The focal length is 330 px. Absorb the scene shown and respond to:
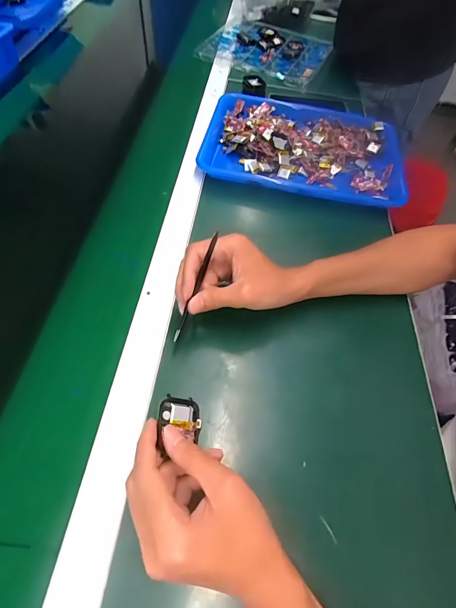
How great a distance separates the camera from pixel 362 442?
32.9 centimetres

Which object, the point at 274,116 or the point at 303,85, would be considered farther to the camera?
the point at 303,85

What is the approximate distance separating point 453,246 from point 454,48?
0.605 m

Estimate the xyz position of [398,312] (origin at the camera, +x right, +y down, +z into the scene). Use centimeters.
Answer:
(20.9, 1.1, 40.4)

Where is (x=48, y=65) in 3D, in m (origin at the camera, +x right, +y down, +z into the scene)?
(-0.495, -0.659, 0.907)

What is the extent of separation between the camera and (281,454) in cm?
32.4

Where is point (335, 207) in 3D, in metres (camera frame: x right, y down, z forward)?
(0.181, -0.163, 0.554)

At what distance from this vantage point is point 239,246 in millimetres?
334

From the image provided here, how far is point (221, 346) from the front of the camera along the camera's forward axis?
406 millimetres

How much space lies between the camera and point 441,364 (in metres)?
0.742

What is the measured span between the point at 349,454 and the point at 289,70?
802 mm

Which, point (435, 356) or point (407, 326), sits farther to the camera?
point (435, 356)

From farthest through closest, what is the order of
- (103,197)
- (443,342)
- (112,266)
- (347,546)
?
(112,266), (103,197), (443,342), (347,546)

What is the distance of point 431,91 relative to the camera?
690mm

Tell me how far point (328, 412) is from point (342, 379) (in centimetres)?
4.1

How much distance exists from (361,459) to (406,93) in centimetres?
71.3

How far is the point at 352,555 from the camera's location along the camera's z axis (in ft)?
0.931

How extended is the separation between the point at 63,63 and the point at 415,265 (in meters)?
1.067

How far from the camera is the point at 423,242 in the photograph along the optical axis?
40.6 cm

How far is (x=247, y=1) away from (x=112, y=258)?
0.935 m

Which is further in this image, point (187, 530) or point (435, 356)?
point (435, 356)

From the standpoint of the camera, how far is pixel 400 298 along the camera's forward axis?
419mm

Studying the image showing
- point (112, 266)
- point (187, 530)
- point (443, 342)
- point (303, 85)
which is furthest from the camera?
point (112, 266)
